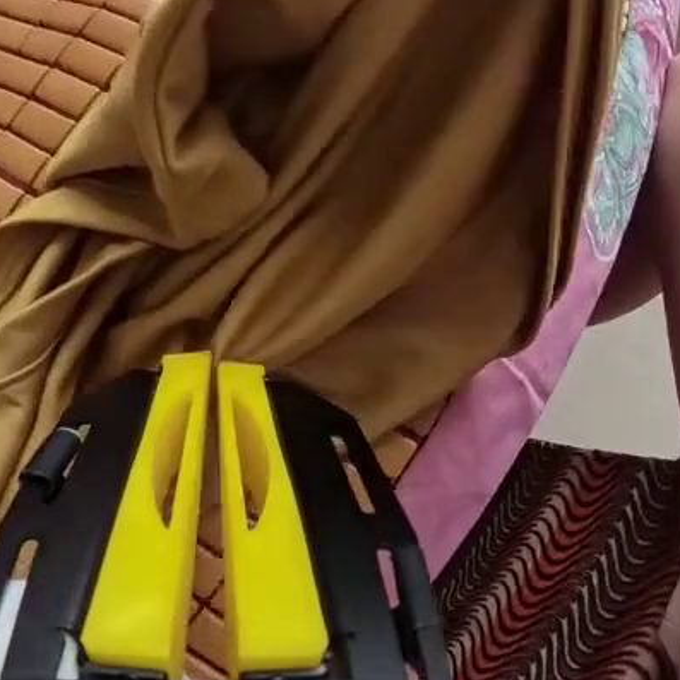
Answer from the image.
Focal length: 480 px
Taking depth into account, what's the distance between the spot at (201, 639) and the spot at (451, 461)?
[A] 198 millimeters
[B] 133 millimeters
[B] 133 millimeters
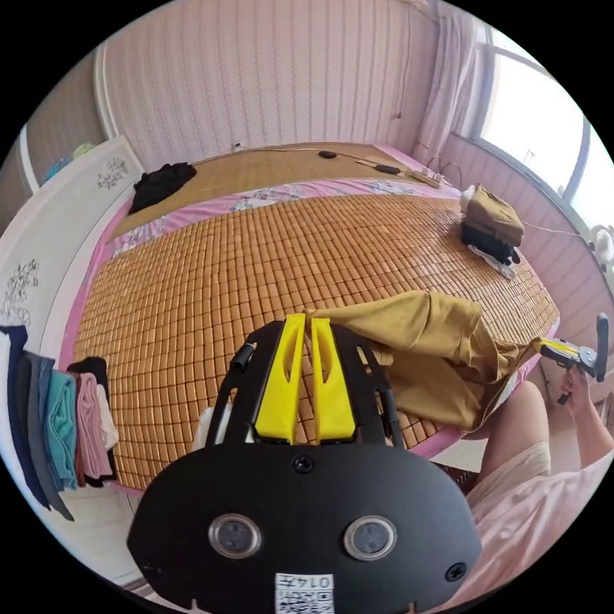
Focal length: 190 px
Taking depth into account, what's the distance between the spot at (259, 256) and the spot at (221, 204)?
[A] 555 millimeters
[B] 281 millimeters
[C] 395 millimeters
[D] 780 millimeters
[C] 395 millimeters
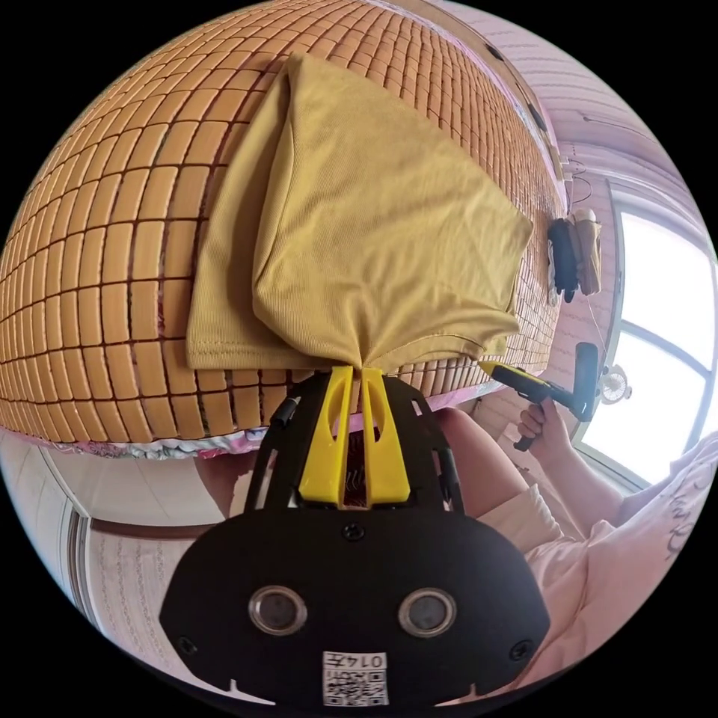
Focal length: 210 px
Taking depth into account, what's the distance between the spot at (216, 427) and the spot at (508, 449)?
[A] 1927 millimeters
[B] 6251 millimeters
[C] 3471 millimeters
[A] 1927 millimeters
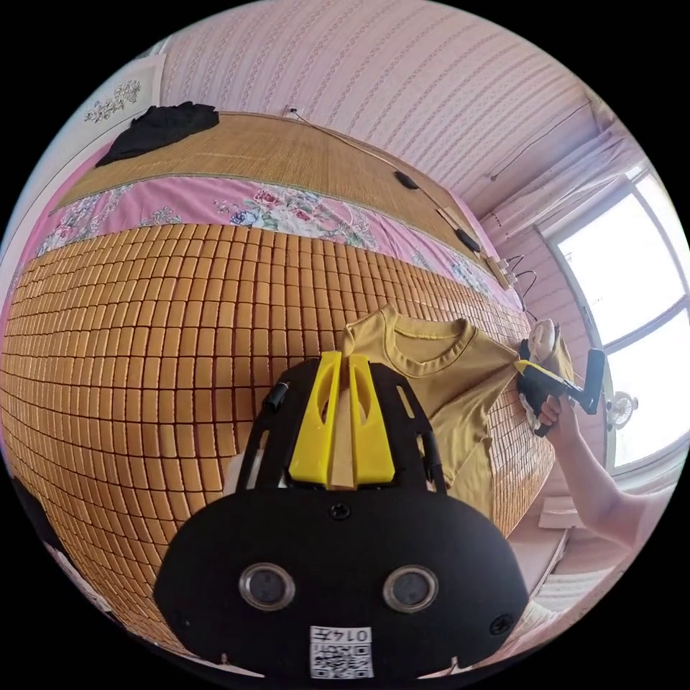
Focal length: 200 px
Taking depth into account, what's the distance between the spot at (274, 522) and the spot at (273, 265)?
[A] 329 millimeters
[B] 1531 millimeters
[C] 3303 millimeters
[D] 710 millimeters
[A] 329 millimeters
